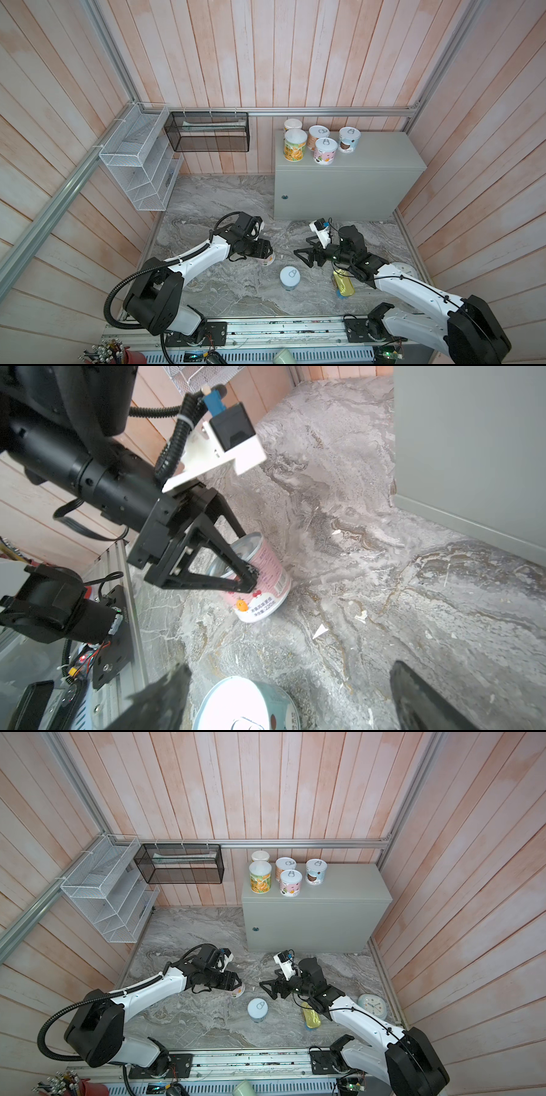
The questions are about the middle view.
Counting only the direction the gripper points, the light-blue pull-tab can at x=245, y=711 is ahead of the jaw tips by 3.7 cm.
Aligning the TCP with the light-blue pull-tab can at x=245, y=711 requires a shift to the left.
